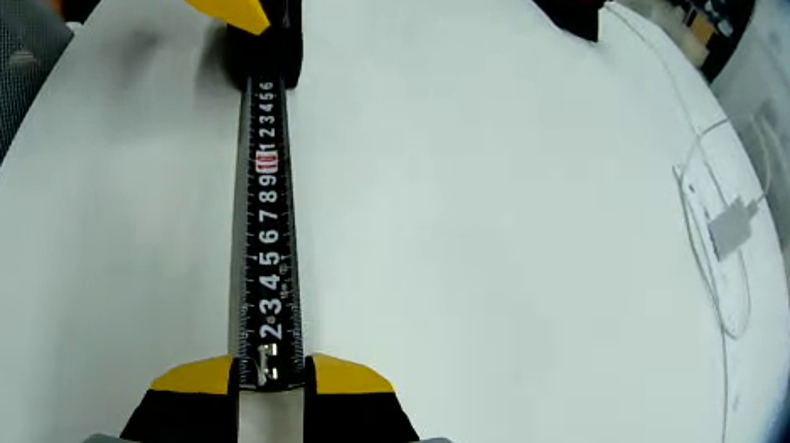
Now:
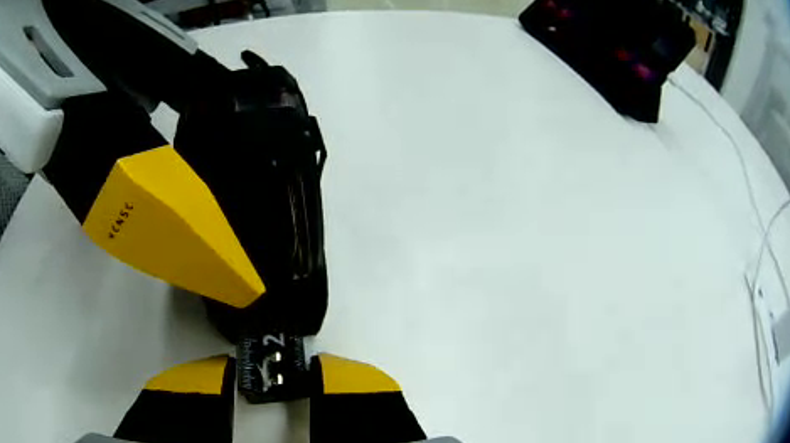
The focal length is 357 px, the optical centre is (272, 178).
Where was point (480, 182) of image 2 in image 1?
[420, 37]
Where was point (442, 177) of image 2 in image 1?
[392, 31]
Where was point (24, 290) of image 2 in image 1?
[77, 99]
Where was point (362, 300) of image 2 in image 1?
[331, 85]
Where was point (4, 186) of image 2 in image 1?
[52, 41]
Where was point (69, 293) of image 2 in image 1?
[118, 93]
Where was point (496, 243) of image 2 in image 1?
[426, 68]
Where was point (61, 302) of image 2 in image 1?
[112, 98]
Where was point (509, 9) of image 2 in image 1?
out of view
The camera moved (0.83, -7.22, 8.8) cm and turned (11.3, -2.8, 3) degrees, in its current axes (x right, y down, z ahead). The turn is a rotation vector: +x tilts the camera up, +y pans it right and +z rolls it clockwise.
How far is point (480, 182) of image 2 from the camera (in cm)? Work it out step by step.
Same point in image 1: (420, 37)
Lens distortion: too large to triangulate
Depth ≈ 18.3 cm
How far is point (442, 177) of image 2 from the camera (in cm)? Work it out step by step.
Same point in image 1: (392, 31)
Lens distortion: too large to triangulate
Depth ≈ 19.2 cm
